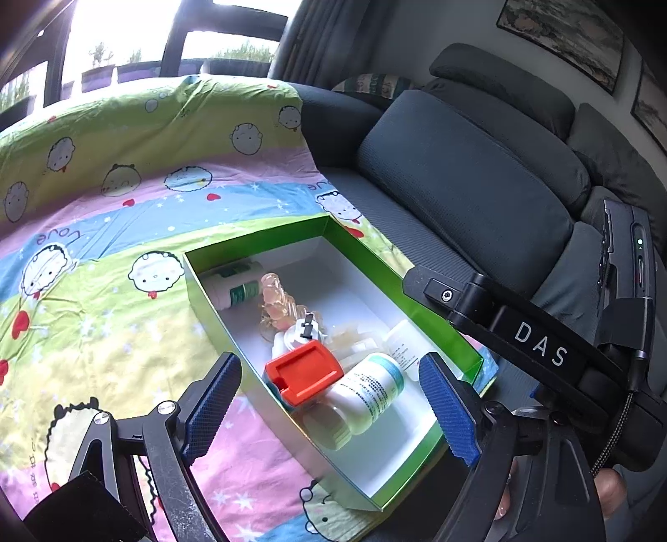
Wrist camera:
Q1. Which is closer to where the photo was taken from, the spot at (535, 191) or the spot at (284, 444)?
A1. Going with the spot at (284, 444).

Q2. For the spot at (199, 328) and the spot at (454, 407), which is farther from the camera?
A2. The more distant is the spot at (199, 328).

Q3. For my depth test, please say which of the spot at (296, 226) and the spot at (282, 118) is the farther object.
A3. I'd go with the spot at (282, 118).

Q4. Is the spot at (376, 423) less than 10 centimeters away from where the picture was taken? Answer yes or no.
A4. No

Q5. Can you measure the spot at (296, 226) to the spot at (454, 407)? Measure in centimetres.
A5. It comes to 27.8 centimeters.

